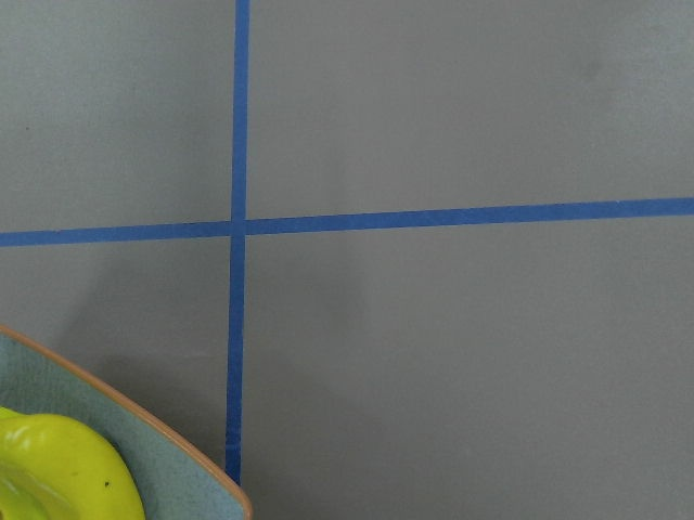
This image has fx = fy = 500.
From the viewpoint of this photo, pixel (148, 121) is 0.353 m away.
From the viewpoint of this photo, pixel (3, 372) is 0.289 m away.
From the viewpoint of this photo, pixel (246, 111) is 0.341 m away.
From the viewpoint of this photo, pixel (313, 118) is 0.332 m away.
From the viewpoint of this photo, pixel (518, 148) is 0.307 m away.
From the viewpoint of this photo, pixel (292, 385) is 0.312 m away.
